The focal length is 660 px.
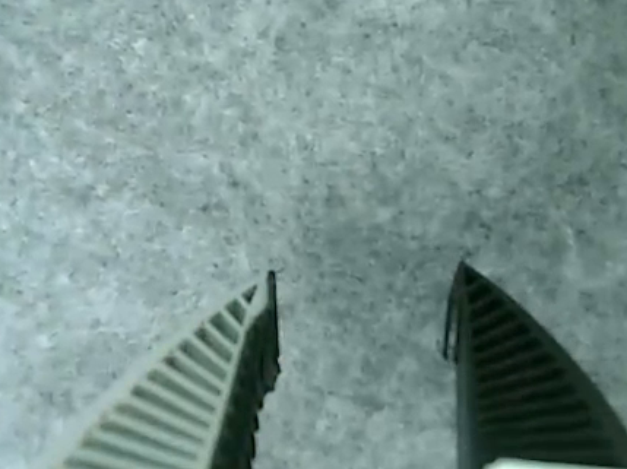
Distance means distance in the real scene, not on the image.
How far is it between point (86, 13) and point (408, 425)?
106mm

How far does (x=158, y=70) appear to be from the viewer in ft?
0.431

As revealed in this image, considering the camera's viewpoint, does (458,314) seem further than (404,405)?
No

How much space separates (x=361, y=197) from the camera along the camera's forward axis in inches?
5.26

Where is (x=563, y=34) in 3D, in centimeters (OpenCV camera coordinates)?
(5.0, -4.0, 12.8)

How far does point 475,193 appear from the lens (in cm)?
13.3

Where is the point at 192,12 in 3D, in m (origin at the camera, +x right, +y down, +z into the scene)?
(-0.024, -0.043, 0.130)

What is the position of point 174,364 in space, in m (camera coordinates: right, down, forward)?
(-0.021, 0.020, 0.102)

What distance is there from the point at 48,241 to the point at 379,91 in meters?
0.073

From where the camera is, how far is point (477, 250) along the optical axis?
134 mm

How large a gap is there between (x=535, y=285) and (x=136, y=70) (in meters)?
0.092

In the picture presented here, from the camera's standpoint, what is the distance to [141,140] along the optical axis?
13.4 centimetres

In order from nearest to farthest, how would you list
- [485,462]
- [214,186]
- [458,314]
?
[485,462] < [458,314] < [214,186]

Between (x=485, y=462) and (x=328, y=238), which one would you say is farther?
(x=328, y=238)

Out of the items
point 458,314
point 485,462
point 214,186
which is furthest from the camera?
point 214,186

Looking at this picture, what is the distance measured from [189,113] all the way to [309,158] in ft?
0.083

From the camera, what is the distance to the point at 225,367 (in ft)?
0.335

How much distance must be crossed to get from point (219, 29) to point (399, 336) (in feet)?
0.236

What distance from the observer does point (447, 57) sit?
0.423 ft

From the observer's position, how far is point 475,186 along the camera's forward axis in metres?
0.132

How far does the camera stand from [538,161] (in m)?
0.131

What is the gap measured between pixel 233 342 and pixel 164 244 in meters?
0.037
